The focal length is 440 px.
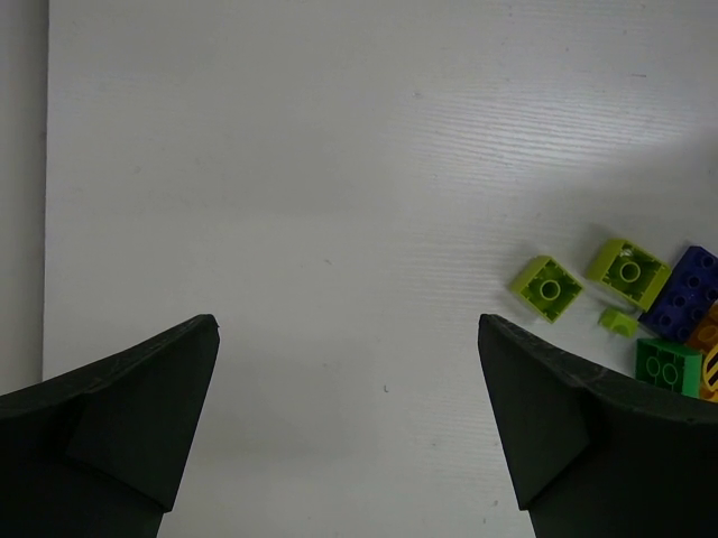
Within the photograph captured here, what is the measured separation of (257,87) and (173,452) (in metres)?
0.248

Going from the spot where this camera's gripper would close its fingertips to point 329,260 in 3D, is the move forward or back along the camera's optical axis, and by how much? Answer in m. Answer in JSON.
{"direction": "forward", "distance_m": 0.153}

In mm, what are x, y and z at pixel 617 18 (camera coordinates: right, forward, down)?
(170, 290, -172)

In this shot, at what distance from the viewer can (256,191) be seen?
0.978 ft

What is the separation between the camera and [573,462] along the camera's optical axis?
0.084m

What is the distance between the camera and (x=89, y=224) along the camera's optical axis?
300 millimetres

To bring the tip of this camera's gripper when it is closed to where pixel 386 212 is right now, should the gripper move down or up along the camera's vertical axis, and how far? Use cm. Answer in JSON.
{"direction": "up", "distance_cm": 5.9}

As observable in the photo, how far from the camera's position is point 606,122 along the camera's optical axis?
0.295 metres

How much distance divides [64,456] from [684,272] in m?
0.349

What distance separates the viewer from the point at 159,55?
0.291m

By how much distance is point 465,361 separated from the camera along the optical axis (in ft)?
1.011

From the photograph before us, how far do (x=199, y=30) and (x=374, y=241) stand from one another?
183mm

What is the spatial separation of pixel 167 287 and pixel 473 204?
0.717 ft

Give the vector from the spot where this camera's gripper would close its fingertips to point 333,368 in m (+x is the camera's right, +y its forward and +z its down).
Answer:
(-0.014, 0.159, 0.049)

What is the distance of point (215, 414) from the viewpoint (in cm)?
31.0

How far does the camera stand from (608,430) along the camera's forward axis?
7.2 cm

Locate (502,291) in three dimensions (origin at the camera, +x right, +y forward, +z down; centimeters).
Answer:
(9.7, 30.4, 1.2)

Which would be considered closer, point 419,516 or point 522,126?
point 522,126

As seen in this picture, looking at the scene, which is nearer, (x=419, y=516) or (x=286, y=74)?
(x=286, y=74)

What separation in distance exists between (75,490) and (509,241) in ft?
0.912

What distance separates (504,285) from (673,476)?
0.829ft

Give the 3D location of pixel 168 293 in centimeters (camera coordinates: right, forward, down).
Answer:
(-13.4, 30.4, 1.2)

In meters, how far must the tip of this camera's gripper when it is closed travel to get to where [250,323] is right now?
0.172

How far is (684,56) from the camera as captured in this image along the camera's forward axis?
292 mm
